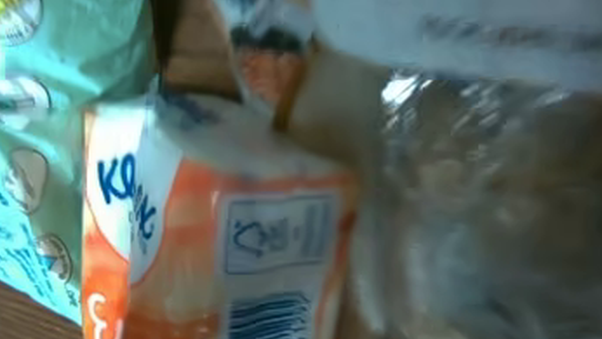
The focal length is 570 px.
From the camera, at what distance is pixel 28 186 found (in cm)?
10.4

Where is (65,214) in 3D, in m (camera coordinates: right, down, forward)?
(-0.047, 0.009, 0.109)

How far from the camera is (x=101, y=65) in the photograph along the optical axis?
0.099m

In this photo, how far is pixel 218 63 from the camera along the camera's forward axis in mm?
118

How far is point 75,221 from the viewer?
0.361 ft

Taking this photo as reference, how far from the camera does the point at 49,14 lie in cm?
9.1

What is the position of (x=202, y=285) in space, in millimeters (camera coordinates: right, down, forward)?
(-15, 17, 81)

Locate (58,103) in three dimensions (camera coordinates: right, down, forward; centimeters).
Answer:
(-4.3, -1.2, 9.8)

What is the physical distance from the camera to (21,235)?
111mm

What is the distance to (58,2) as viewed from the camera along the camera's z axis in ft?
0.298

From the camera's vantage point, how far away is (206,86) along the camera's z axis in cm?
12.0

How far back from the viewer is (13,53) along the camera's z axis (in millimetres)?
91
